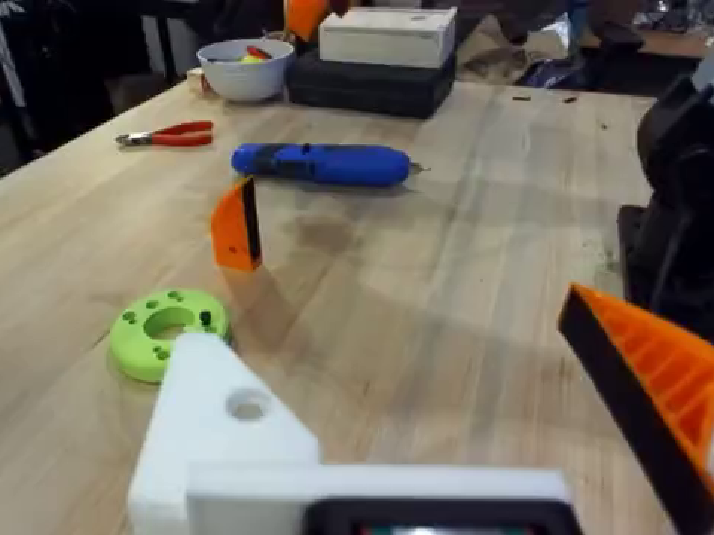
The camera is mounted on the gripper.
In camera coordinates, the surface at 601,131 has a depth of 76 centimetres.
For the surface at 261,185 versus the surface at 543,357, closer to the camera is the surface at 543,357.
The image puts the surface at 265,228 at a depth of 55 centimetres.
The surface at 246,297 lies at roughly 46 centimetres from the camera.
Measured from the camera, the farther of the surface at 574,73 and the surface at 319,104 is the surface at 574,73.
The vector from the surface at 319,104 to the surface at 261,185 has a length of 27 centimetres.
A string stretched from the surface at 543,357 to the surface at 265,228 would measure 29 centimetres.
